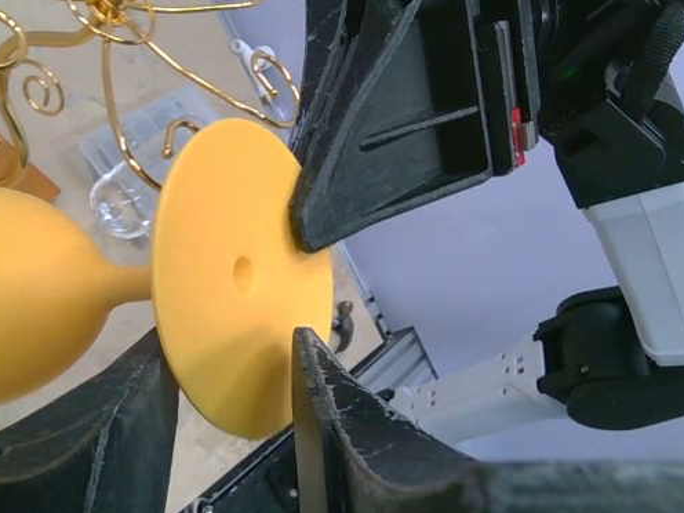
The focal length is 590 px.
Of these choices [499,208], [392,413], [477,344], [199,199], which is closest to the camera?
[392,413]

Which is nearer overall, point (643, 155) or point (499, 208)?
point (643, 155)

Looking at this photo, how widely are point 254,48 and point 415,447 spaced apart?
959 mm

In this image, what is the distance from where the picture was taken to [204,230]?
126 millimetres

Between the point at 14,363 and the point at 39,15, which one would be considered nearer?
the point at 14,363

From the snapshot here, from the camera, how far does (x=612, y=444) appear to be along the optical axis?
0.87 metres

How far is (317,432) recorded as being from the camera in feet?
0.27

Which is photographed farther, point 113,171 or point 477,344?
point 477,344

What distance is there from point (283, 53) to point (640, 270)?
2.422 ft

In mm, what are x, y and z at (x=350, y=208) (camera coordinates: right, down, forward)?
(2, -14, 170)

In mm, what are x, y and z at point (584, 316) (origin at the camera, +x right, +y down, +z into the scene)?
(186, 46, 487)

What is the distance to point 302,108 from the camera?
178 mm

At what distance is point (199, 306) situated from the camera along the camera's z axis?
0.12 m

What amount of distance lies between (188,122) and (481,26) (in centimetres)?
58.3

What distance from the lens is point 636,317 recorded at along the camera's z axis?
40.1 cm

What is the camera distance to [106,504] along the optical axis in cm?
7.2

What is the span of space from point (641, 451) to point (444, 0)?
0.83m

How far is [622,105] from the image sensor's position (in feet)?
0.90

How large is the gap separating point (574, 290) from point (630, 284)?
480mm

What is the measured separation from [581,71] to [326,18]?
0.474ft

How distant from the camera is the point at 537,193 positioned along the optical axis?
828 mm

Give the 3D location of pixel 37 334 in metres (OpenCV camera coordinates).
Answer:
(-0.077, 0.020, 0.142)

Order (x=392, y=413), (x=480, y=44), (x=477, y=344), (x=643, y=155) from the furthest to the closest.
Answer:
(x=477, y=344)
(x=643, y=155)
(x=480, y=44)
(x=392, y=413)
